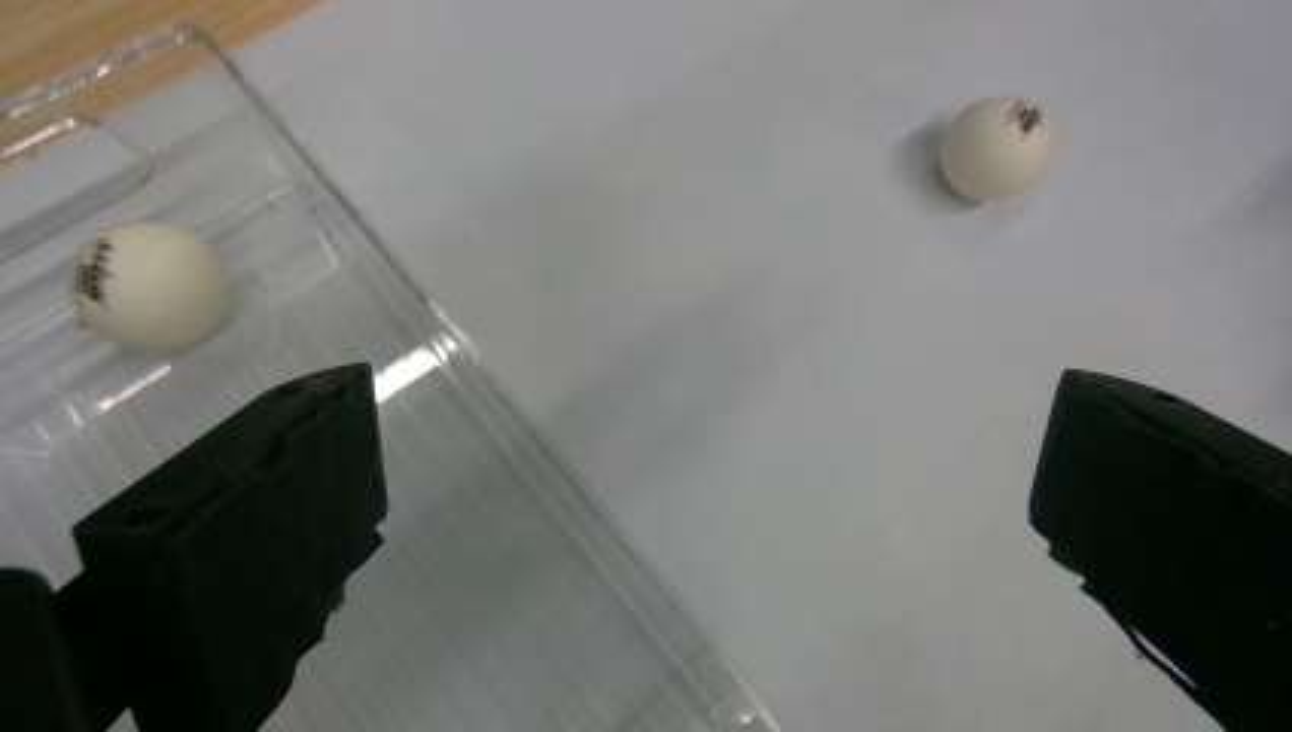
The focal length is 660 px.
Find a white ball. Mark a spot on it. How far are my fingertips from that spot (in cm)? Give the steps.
Where the fingertips would meet: pixel (706, 404), depth ≈ 11.2 cm
White ball: pixel (150, 272), depth ≈ 19.5 cm
Ahead = object depth - fingertip depth = 19.5 - 11.2 = 8.3 cm
Right of the fingertips ≈ -15.8 cm
Down from the fingertips ≈ -3.4 cm
Straight-line distance = √(ahead² + right² + down²) = √(8.3² + (-15.8)² + (-3.4)²) = 18.2 cm
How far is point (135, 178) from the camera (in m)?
0.234
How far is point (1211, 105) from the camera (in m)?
0.307
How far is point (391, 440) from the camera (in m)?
0.222
